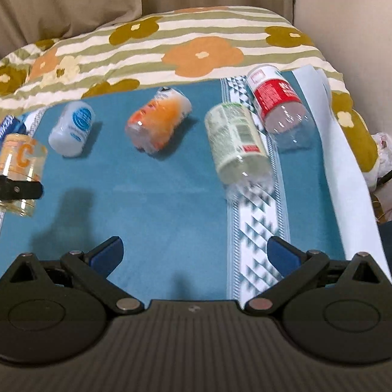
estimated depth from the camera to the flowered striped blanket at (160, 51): 28.5 in.
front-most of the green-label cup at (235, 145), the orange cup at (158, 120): The green-label cup.
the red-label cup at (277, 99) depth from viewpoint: 9.9 in.
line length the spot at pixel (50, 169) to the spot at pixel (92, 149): 3.4 in.
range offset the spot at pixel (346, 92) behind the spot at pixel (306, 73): 6.1 in.
